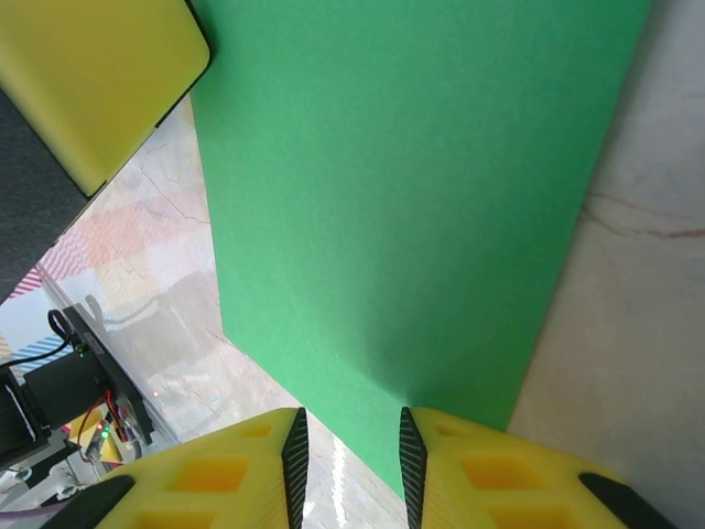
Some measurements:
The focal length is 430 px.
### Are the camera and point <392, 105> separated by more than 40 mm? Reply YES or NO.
YES

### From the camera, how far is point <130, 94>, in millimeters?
about 79 mm

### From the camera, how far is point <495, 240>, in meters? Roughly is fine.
about 0.06 m

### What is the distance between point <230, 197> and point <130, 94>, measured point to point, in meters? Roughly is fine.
about 0.04 m

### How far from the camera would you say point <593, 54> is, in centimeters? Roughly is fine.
about 4 cm

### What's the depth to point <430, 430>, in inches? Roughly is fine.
about 3 in

